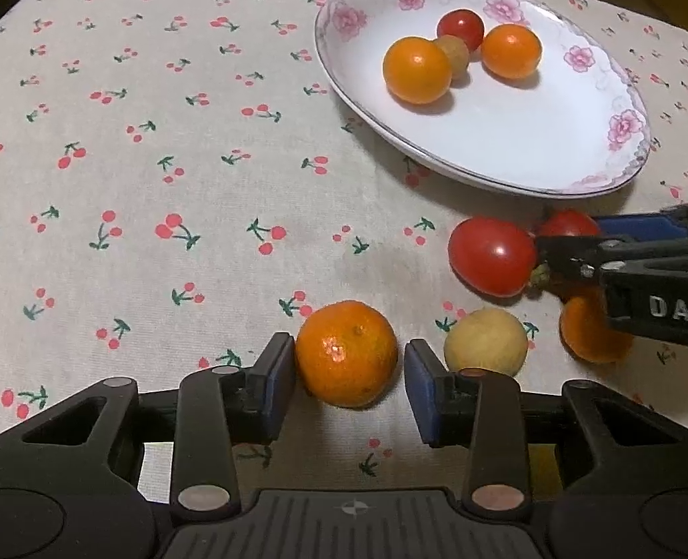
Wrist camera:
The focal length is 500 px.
the surface at (x=311, y=51) range from camera ... 27 cm
farther from camera (the surface at (x=210, y=30) vs the surface at (x=591, y=397)) ... the surface at (x=210, y=30)
farthest of the surface at (x=654, y=43) and the surface at (x=581, y=142) ... the surface at (x=654, y=43)
camera proximity the surface at (x=658, y=303) vs the surface at (x=651, y=203) ... the surface at (x=658, y=303)
true distance the surface at (x=311, y=51) to the surface at (x=658, y=303) ... 23 cm
range the surface at (x=651, y=203) to the surface at (x=654, y=43) ... 21 cm
